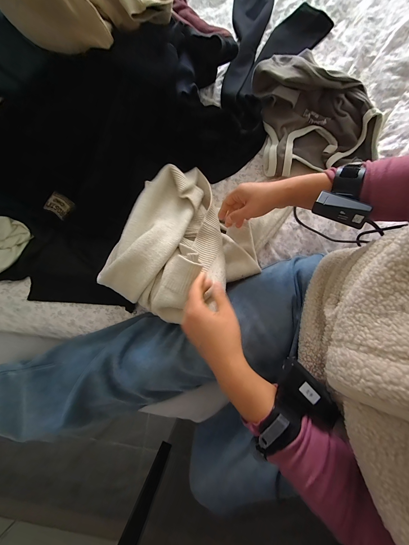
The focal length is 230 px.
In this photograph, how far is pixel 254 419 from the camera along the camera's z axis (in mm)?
262

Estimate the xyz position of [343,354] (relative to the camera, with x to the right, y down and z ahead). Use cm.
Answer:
(12.1, 7.1, 19.4)

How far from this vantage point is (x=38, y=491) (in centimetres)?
88.7

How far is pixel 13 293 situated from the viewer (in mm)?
509

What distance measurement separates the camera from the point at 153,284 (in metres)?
0.423

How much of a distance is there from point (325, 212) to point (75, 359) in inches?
20.99

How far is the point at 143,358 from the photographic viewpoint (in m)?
0.398

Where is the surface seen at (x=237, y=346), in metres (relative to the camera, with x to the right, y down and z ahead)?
(0.044, 0.094, 0.291)

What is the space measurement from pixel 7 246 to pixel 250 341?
1.777 feet

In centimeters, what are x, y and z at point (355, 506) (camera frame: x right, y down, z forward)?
(14.0, 21.5, 20.6)

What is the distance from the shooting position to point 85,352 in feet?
1.608

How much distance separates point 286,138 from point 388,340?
49.3 cm

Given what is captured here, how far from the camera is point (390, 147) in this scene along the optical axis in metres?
0.518

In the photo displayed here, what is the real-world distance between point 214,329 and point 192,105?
0.475m

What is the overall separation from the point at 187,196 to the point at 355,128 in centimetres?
42.1

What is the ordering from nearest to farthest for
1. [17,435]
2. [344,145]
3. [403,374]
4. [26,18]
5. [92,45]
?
[403,374]
[26,18]
[92,45]
[17,435]
[344,145]

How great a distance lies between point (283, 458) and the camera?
24.3 cm

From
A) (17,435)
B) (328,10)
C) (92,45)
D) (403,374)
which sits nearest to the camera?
(403,374)

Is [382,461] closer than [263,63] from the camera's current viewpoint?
Yes

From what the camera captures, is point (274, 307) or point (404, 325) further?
point (274, 307)

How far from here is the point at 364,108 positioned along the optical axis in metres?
0.483

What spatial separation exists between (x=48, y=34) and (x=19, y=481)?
1.356 m

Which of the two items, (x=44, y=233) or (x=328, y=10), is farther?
(x=328, y=10)
